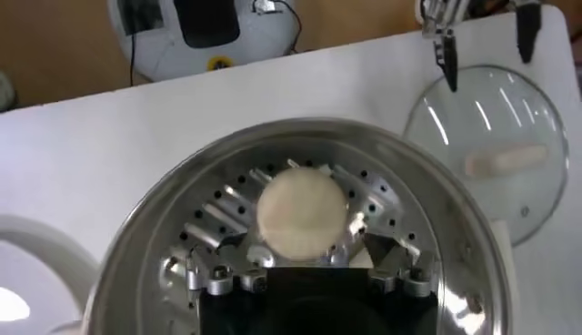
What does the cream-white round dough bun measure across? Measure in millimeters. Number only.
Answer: 76
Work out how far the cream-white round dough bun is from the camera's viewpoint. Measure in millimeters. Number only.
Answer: 243
